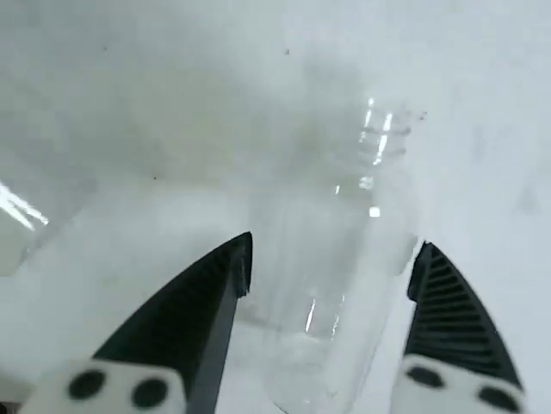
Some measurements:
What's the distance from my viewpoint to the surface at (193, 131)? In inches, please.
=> approximately 6.0 in
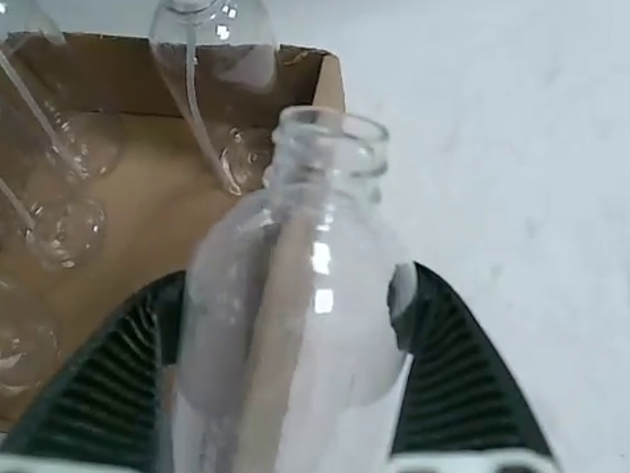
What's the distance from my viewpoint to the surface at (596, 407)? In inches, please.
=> approximately 8.9 in
